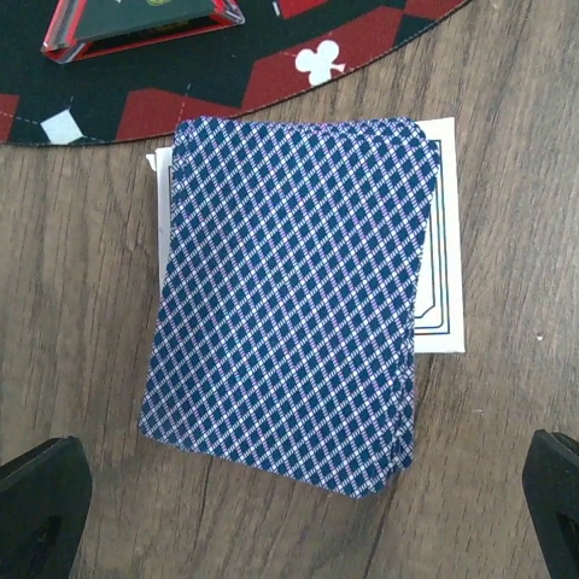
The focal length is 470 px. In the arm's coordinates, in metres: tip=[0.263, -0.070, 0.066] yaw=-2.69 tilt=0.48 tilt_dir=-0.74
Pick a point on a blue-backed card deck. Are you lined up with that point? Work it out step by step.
Blue-backed card deck: at (294, 290)
Where the gripper would land: (323, 438)
Error right in the image ≈ -0.007 m
Error up in the image ≈ 0.037 m
Image right, in the arm's axes = (cos(yaw), sin(yaw)) = (cos(-2.69), sin(-2.69)) = (-0.900, -0.436)
Image up, in the arm's axes = (-sin(yaw), cos(yaw)) = (0.436, -0.900)
Move = error right × image right + error up × image up = -0.007 × (-0.900, -0.436) + 0.037 × (0.436, -0.900) = (0.022, -0.030) m
New position = tip + move = (0.263, -0.070) + (0.022, -0.030) = (0.285, -0.100) m
Distance to move = √(0.022² + (-0.030)²) = 0.037 m
Lined up (within 0.02 m)? 0.037 ≥ 0.02, so no
